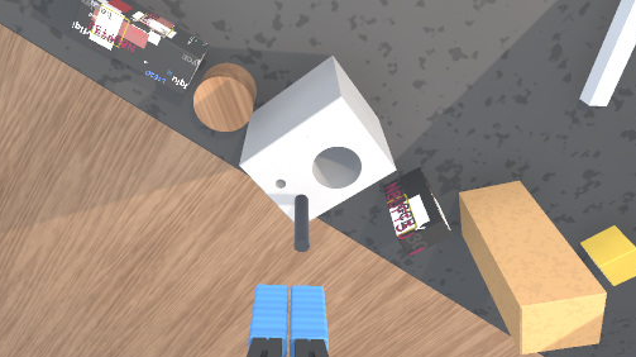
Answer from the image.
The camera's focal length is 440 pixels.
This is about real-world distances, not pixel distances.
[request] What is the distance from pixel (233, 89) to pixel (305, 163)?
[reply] 6.1cm
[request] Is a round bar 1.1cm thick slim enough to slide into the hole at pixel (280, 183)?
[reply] No
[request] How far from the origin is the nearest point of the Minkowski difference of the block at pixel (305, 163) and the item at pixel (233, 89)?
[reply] 0.4cm
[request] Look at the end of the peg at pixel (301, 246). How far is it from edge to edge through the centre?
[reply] 0.7cm
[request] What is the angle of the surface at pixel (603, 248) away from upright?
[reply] 0°
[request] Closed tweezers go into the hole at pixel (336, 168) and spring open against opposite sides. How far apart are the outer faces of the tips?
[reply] 2.5cm
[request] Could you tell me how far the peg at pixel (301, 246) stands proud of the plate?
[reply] 3.6cm
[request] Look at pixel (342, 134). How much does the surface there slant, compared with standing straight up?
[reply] 90°
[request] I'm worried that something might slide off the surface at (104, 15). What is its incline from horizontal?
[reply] 1°
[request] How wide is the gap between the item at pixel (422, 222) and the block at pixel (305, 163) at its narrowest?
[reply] 4.5cm
